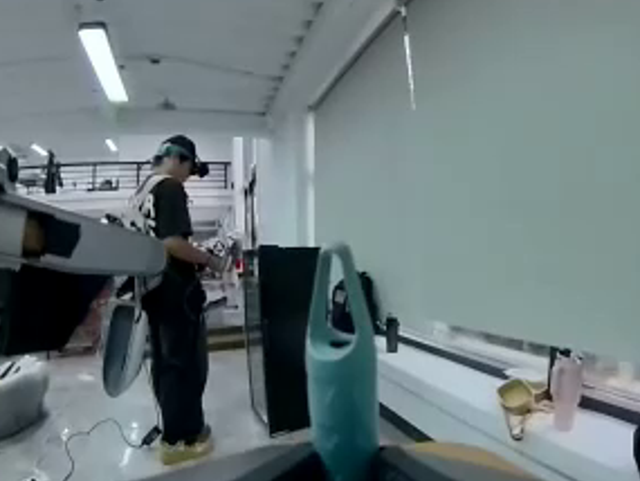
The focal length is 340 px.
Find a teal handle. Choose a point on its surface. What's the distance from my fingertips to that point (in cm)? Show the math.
Where the fingertips would meet: pixel (329, 443), depth ≈ 10.7 cm
Teal handle: pixel (340, 362), depth ≈ 10.1 cm
Ahead = object depth - fingertip depth = 10.1 - 10.7 = -0.6 cm
Right of the fingertips ≈ 0.4 cm
Down from the fingertips ≈ -2.9 cm
Total distance = sqrt(ahead^2 + right^2 + down^2) = sqrt((-0.6)^2 + 0.4^2 + (-2.9)^2) = 3.0 cm
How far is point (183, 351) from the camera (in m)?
1.483
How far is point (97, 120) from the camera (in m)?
3.214
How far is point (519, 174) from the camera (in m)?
1.227
